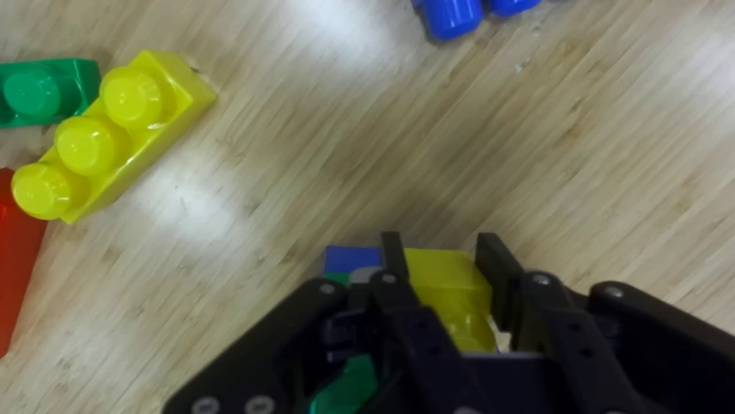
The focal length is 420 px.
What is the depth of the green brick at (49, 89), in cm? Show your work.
Physical span ≈ 3.1 cm
Edges: (47, 60), (52, 123)
Apparent span = √((52 − 47)² + (123 − 60)²) = 63 px
Distance = focal length × physical span / apparent span = 420 × 3.1 / 63 = 20.7 cm
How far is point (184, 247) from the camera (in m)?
0.259
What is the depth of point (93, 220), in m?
0.254
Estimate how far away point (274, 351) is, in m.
0.093
